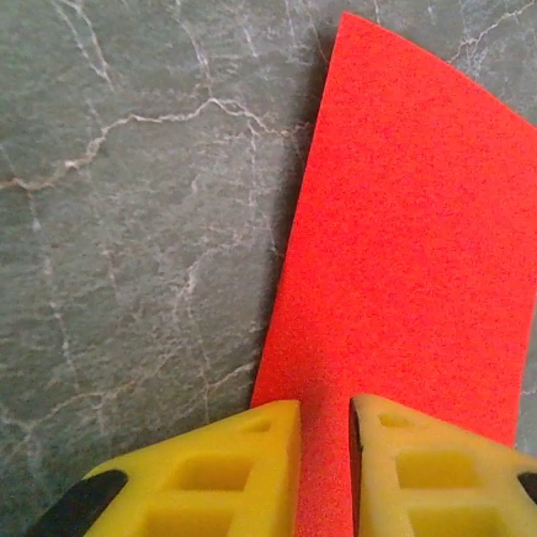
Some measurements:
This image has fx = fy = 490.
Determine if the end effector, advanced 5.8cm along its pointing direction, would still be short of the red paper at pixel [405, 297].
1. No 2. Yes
1
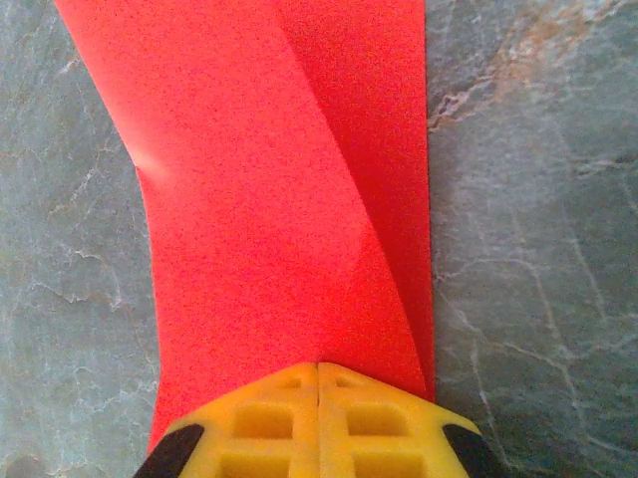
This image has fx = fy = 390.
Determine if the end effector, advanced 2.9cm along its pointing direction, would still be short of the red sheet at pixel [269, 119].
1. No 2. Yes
1
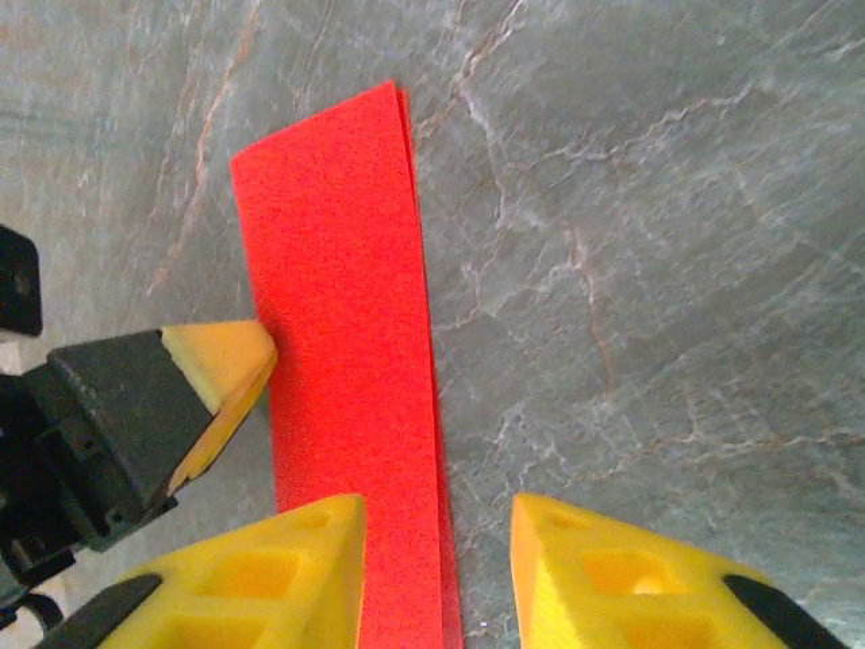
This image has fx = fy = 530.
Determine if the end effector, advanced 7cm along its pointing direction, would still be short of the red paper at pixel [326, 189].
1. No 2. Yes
2
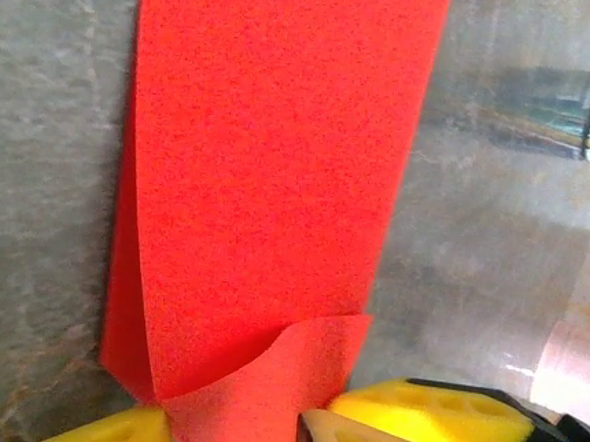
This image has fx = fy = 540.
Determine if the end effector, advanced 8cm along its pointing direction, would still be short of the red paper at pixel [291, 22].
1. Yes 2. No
2
